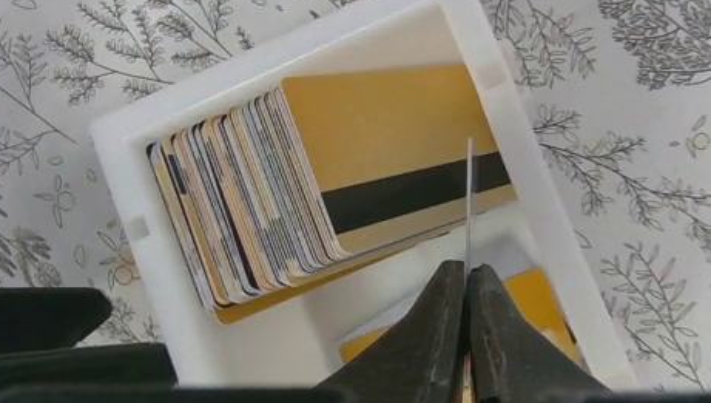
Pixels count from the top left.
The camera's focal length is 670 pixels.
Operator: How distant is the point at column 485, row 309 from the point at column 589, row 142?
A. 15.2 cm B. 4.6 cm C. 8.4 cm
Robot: A
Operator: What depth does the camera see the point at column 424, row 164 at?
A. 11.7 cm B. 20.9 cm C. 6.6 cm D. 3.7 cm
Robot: B
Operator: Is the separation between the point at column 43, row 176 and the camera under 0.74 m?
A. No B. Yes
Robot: B
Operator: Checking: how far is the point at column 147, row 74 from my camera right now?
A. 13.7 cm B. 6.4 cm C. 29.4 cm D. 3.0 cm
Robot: C
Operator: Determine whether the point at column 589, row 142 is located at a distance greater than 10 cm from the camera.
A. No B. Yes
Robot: B
